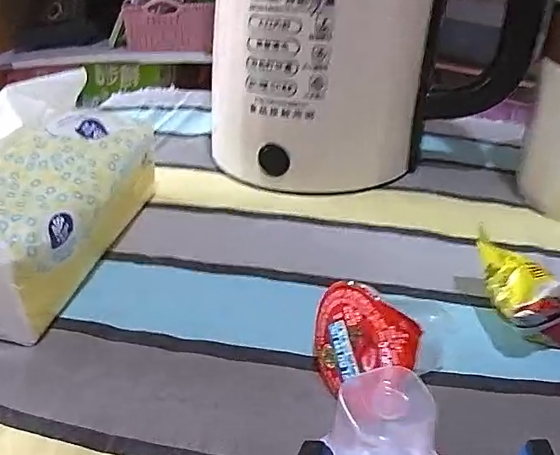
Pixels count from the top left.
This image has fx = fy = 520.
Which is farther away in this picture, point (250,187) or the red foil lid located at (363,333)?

Point (250,187) sits farther back.

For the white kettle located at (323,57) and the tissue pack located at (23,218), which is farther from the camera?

That's the white kettle.

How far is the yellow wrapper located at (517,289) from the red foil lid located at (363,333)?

Around 2.8 inches, point to point.

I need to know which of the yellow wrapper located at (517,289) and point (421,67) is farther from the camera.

Point (421,67) lies farther out.

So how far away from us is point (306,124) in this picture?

Somewhere near 11.5 inches.

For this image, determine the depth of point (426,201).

Maybe 12.1 inches.

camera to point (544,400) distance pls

Depth: 6.8 inches.

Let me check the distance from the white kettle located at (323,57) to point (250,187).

Close to 3.6 inches.

